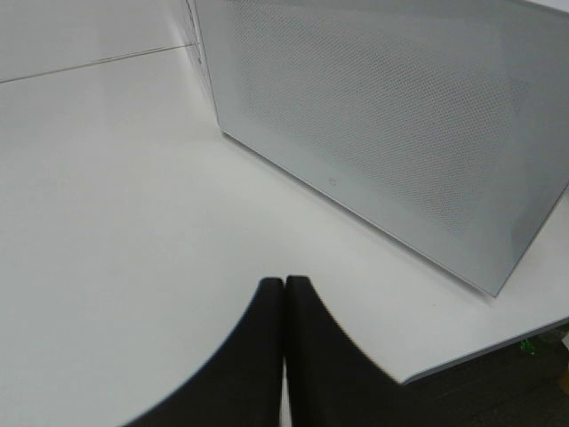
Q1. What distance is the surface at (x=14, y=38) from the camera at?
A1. 73.1 cm

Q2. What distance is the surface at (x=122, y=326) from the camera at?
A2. 38.5 cm

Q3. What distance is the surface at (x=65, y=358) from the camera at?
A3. 36.8 cm

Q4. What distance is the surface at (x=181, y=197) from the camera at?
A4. 48.5 cm

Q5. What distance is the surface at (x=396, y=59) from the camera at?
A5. 29.6 cm

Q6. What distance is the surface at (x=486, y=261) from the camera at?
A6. 34.6 cm

